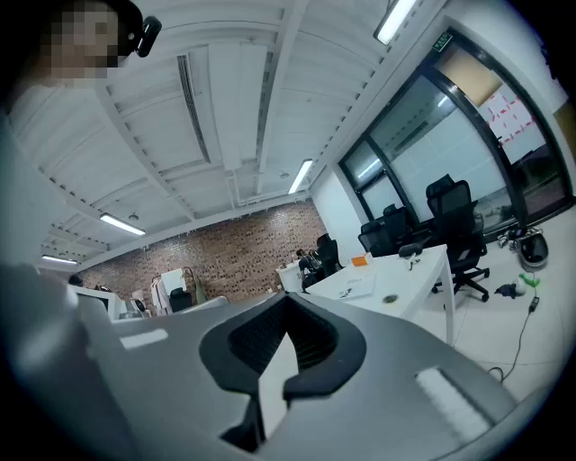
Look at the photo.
Input: Which sits further from the lens, the surface at 262,284 or the surface at 347,113?
Output: The surface at 262,284
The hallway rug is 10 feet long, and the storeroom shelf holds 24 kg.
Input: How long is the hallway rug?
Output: The hallway rug is 10 feet long.
Input: What's the range from the camera to the surface at 336,143? Write numbers in words.
Output: Two hundred forty-eight centimetres
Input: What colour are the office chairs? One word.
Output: Black
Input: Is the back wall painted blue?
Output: No, the back wall is brick.
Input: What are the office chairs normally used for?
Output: They are normally used for sitting on.
Input: Relative to the camera, is the surface at 236,105 nearer than the spot at 356,287? Write 1 for yes and 0 for no.
Output: 0
